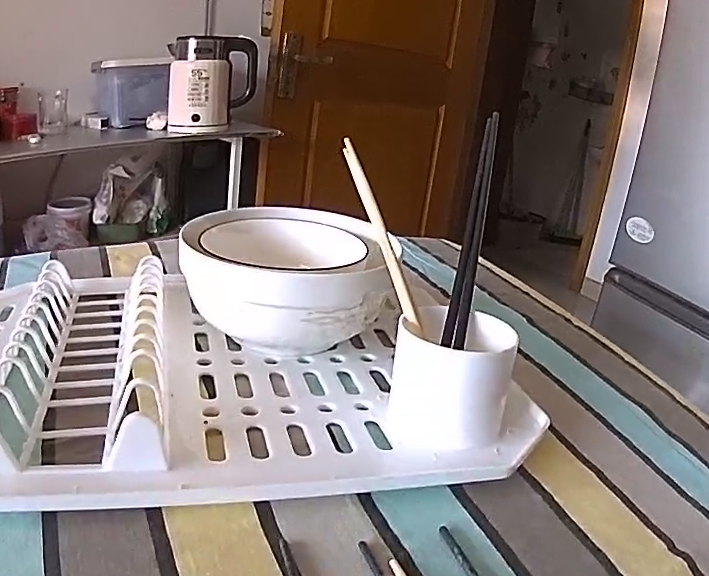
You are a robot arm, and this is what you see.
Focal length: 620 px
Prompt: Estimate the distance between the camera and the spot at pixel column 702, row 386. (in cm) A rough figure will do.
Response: 98 centimetres.

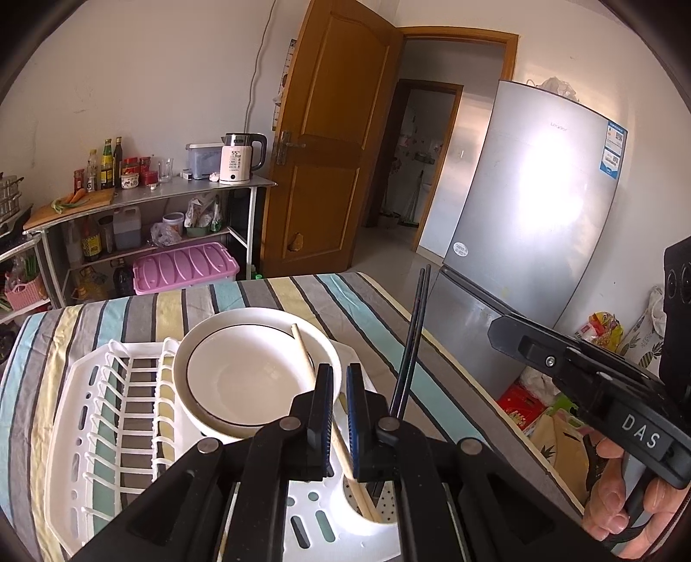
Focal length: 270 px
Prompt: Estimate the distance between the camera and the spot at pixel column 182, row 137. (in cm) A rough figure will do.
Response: 102 centimetres.

